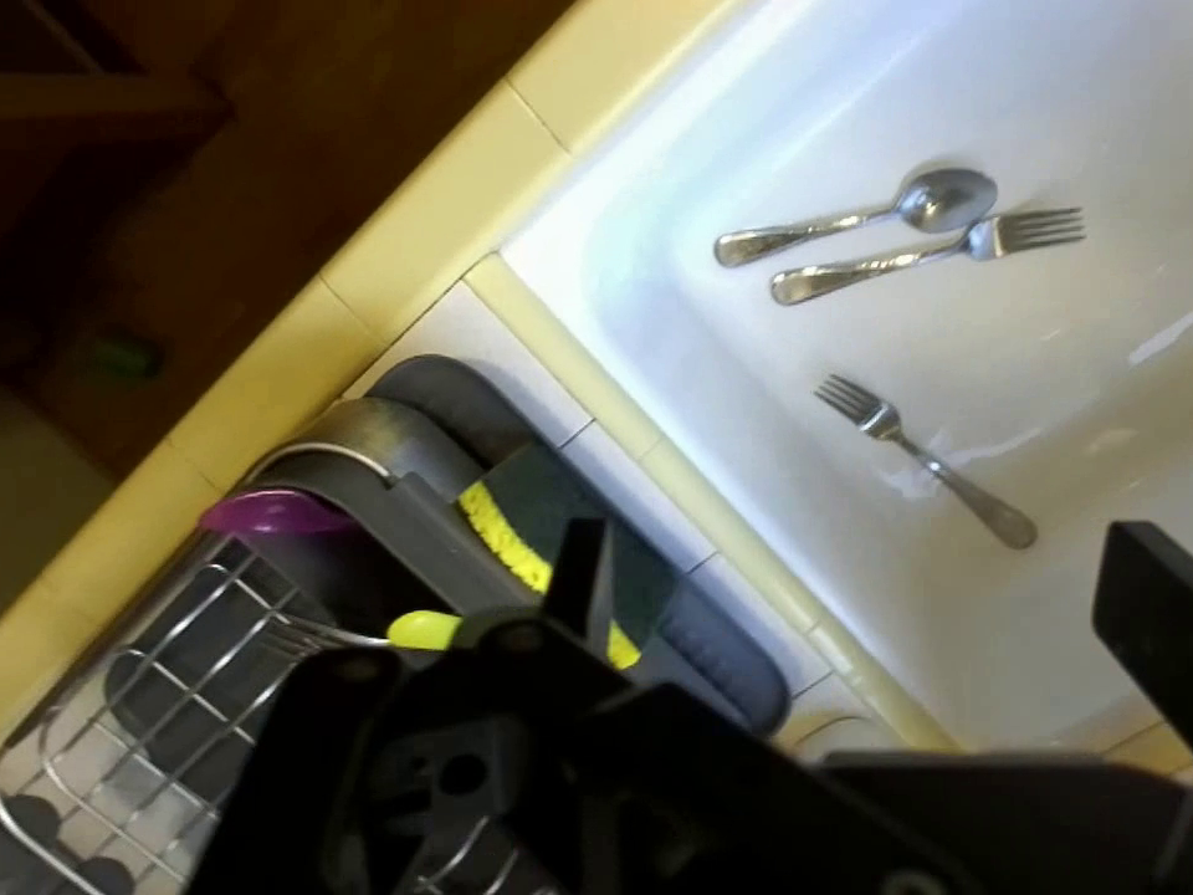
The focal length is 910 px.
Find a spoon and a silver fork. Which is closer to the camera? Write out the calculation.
Spoon: pixel (946, 197), depth ≈ 61.2 cm
Silver fork: pixel (874, 414), depth ≈ 68.2 cm
Comparison: 61.2 < 68.2
Closer to the camera: spoon
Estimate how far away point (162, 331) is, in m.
1.563
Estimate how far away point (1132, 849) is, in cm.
8.4
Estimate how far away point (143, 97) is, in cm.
120.6
